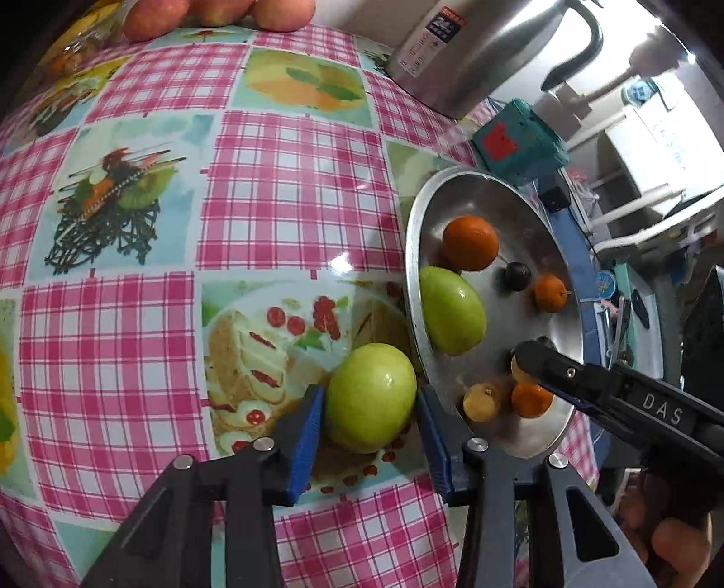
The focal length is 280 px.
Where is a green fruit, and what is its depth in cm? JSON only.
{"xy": [370, 398], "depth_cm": 10.6}
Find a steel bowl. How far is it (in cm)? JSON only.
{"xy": [411, 253], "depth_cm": 13.4}
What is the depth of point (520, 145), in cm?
21.4
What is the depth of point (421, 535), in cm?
13.1
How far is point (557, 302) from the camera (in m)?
0.22
